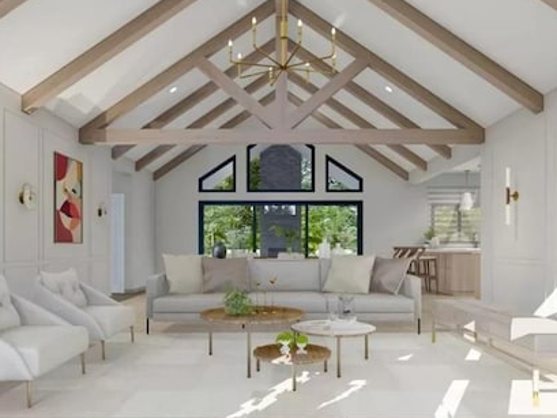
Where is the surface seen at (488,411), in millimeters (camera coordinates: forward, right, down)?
(3574, 1152, 1115)

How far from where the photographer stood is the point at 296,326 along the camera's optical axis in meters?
4.99

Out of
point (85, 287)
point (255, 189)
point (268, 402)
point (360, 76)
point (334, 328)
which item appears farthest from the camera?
point (255, 189)

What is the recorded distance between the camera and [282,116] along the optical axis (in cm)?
826

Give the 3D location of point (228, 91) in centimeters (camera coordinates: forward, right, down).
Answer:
(819, -64, -149)

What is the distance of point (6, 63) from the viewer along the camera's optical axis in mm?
6112

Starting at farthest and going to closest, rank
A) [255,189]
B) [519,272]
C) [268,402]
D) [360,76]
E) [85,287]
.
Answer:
[255,189], [360,76], [519,272], [85,287], [268,402]

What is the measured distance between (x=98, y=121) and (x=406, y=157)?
5.60m

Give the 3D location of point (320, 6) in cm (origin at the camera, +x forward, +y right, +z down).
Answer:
(755, 49, -238)

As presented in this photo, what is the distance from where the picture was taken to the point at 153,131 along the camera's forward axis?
848cm

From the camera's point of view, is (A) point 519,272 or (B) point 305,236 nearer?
(A) point 519,272

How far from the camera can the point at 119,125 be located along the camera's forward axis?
30.5ft

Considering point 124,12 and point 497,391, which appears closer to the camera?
point 497,391

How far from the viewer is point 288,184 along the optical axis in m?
13.4

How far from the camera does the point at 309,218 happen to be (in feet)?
44.0

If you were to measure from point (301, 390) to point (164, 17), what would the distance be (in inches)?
161

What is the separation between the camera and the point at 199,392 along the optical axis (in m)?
4.04

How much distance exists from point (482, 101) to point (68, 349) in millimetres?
5668

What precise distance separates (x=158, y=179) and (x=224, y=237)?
5.93 feet

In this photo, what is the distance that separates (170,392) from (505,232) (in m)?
5.36

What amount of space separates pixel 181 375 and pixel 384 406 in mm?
1544

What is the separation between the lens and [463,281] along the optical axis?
1133cm
